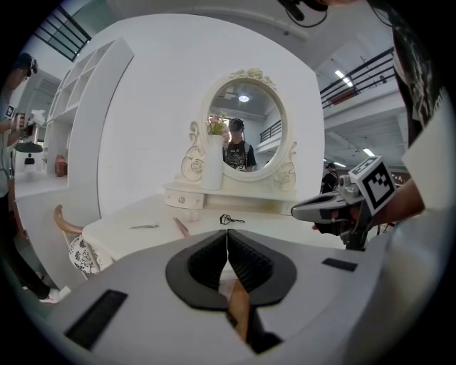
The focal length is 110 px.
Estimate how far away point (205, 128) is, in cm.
49.1
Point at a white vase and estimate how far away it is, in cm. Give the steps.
Location: (211, 163)
Edge pixels: (210, 189), (216, 136)
Size in the image = sqrt((216 - 210)^2 + (189 - 136)^2) = 53 px
Actual size ≈ 23.2 cm
Depth = focal length * actual size / size in the image = 110 * 23.2 / 53 = 48.2 cm
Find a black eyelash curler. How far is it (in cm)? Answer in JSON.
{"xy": [230, 219], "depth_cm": 36.6}
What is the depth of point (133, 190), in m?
0.53
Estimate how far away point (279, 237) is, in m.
0.30
